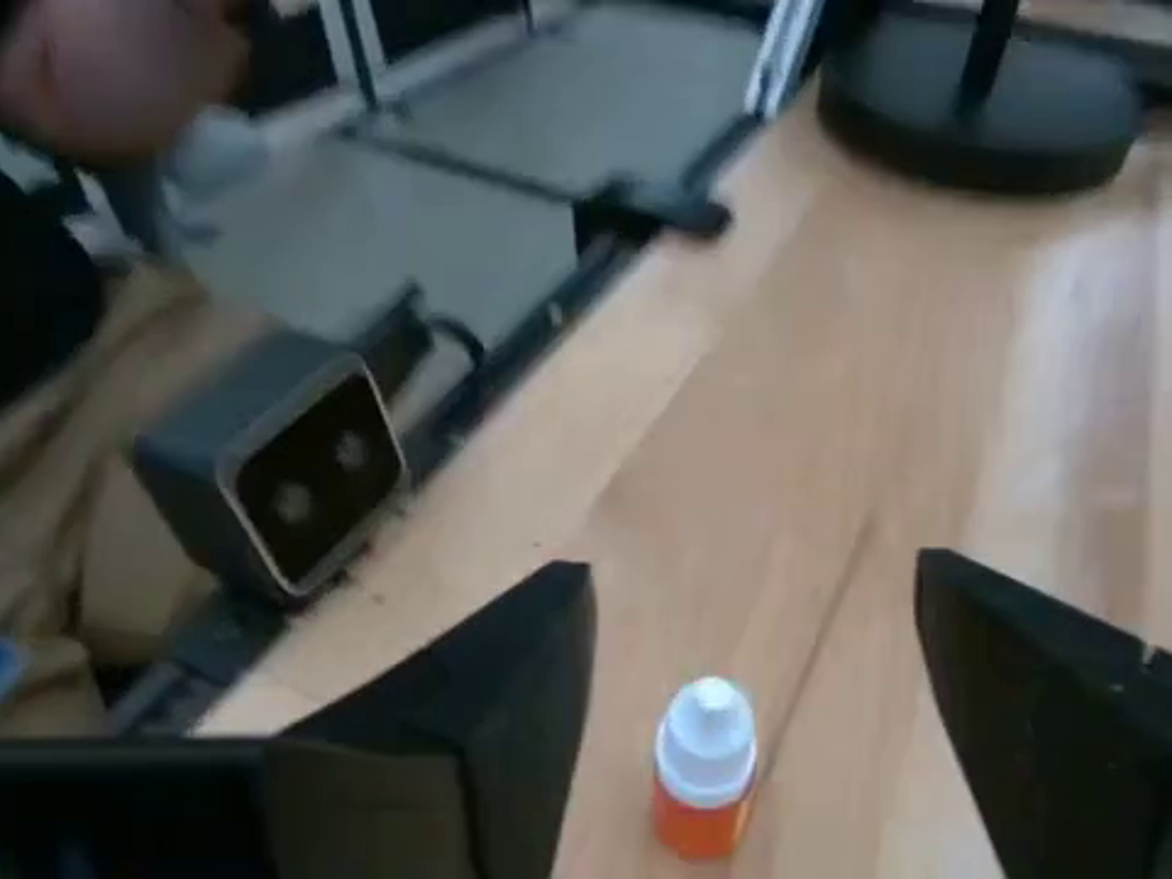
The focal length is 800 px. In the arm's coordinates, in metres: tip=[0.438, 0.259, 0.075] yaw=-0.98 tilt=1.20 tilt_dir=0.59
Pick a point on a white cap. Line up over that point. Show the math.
White cap: pixel (709, 721)
Going straight down, the gripper lands at: (741, 709)
Error right in the image ≈ -0.005 m
Error up in the image ≈ -0.002 m
Image right, in the arm's axes = (cos(yaw), sin(yaw)) = (cos(-0.98), sin(-0.98)) = (0.557, -0.830)
Image up, in the arm's axes = (-sin(yaw), cos(yaw)) = (0.830, 0.557)
Move = error right × image right + error up × image up = -0.005 × (0.557, -0.830) + (-0.002) × (0.830, 0.557) = (-0.004, 0.003) m
Target = tip + move = (0.438, 0.259) + (-0.004, 0.003) = (0.434, 0.262) m
Length of the move = √((-0.004)² + 0.003²) = 0.005 m
Lined up to begin with (within 0.02 m)? 0.005 < 0.02, so yes
